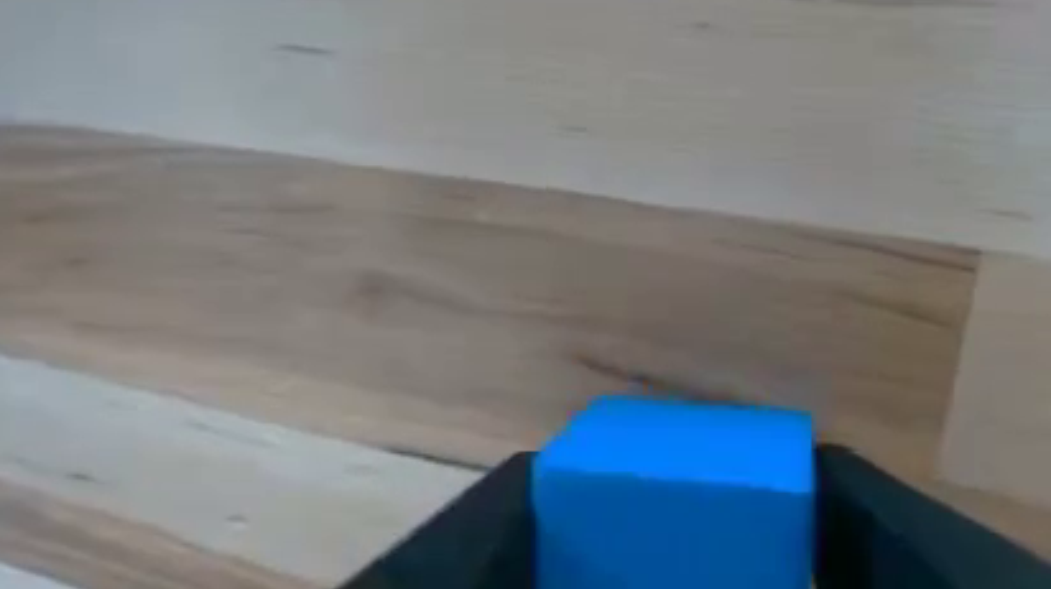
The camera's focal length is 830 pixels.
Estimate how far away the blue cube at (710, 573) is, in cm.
8.8
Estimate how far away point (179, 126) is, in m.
0.132
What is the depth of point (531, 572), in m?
0.092
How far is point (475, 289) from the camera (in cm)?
12.1
